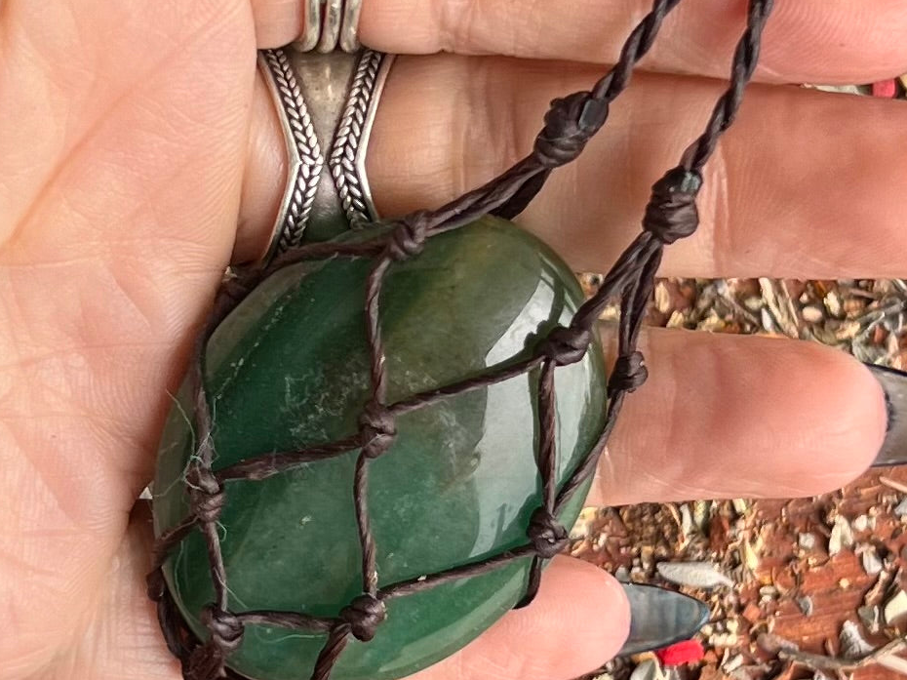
Does the green aventurine stone at (422, 469) measure less than 8.5 cm from side to side?
yes
What distance is the knot in cord at (674, 206) from the camera at, in cm? No need to be exact. Answer in a sentence.
Seen from the camera, the knot in cord at (674, 206) lies at a depth of 17 cm.
Quick one: depth of the green aventurine stone at (422, 469), in cm? No need to be exact. Answer in a sentence.
The distance from the camera to the green aventurine stone at (422, 469) comes out to 17 cm.
